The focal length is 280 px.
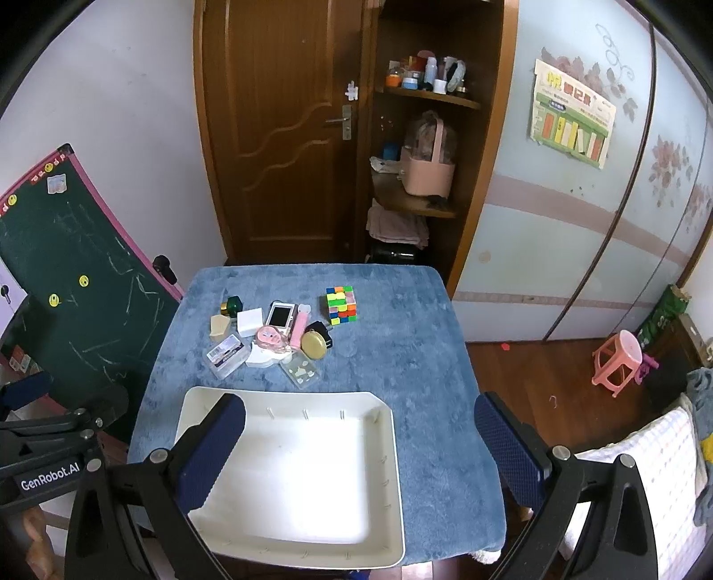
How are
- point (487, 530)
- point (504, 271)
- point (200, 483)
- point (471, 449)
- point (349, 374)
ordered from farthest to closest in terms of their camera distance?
point (504, 271) > point (349, 374) > point (471, 449) > point (487, 530) > point (200, 483)

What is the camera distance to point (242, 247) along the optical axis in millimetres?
1637

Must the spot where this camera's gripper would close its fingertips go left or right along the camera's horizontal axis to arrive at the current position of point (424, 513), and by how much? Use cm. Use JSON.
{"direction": "right", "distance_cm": 9.3}

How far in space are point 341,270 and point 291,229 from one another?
40.86 inches

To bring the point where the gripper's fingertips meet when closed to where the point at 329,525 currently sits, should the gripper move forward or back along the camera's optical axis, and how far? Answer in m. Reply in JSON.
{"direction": "forward", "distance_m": 0.181}

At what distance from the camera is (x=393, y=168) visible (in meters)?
1.106

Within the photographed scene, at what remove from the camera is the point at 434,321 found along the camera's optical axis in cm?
58.1

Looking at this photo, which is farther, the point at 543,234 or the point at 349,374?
the point at 543,234

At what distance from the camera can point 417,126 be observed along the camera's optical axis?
84.4 centimetres

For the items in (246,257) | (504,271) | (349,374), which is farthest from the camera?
(246,257)

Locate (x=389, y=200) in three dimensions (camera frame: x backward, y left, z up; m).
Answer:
(-0.919, -0.101, 0.409)

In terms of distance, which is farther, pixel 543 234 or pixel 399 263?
pixel 399 263

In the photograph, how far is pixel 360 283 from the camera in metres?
0.652

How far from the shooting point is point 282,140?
1.158 m

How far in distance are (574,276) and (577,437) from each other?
82.2 cm

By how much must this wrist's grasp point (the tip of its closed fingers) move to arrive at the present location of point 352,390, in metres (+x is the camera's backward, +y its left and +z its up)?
(-0.338, 0.015, -0.094)

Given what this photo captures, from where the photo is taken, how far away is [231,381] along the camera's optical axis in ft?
1.518

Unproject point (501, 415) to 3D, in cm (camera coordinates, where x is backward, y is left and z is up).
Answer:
(-8.6, -5.1, -3.6)

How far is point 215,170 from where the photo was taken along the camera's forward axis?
1.235 metres

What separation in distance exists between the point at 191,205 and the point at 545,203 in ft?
5.209

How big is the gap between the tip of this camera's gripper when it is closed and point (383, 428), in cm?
29.4

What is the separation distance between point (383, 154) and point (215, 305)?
107.9 cm

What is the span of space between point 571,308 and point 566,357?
1.109ft

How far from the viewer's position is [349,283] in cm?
65.3

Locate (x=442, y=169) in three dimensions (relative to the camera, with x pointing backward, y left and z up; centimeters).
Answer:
(-86.0, -29.4, 52.3)

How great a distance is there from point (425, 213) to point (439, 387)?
2.131ft

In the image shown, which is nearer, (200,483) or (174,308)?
(200,483)
